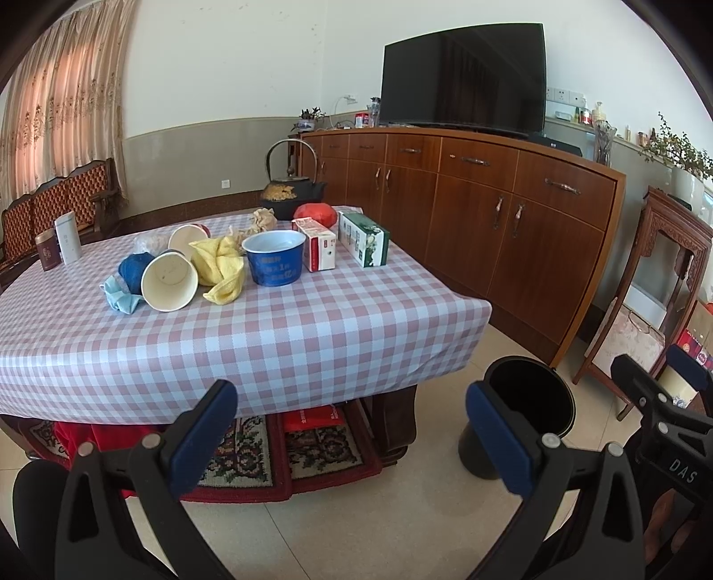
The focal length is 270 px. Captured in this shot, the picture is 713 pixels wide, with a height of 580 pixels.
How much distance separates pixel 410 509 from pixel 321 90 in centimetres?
328.7

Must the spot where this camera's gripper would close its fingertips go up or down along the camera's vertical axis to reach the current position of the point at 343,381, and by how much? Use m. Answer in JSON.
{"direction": "down", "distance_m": 0.055}

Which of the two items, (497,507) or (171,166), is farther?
(171,166)

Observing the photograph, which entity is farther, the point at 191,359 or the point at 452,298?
the point at 452,298

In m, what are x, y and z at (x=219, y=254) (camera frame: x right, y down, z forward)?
(-0.163, -0.062, 0.312)

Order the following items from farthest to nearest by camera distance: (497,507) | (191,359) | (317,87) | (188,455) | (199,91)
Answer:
(317,87) → (199,91) → (497,507) → (191,359) → (188,455)

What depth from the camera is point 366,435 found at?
0.525 m

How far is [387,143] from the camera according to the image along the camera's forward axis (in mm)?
1254

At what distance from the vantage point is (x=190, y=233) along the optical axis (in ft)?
1.198

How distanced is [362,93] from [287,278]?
2298mm

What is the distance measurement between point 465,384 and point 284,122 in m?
2.788

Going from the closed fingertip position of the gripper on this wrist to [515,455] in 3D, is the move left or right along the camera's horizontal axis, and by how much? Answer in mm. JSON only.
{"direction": "right", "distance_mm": 51}

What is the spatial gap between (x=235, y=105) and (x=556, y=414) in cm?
306.4

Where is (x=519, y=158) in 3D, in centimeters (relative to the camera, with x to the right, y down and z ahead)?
(60.8, -51.9, 72.7)

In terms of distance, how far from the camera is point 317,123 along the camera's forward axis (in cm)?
226.0

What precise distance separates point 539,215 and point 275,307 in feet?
3.015

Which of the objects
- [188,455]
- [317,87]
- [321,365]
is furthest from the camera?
[317,87]

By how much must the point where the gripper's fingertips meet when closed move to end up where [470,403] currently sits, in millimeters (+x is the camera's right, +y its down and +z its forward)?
(50, 6, -33)

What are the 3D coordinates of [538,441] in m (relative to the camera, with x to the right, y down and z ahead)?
(0.058, 0.042, 0.060)

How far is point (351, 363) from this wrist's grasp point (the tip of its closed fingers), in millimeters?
169

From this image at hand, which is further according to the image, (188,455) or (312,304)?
(312,304)

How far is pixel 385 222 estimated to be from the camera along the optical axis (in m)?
1.463

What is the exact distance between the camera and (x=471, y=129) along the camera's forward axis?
1.100m

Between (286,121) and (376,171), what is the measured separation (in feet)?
5.366

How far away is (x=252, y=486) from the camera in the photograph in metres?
0.403

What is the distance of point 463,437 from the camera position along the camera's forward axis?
56.3 cm

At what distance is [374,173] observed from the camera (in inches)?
55.94
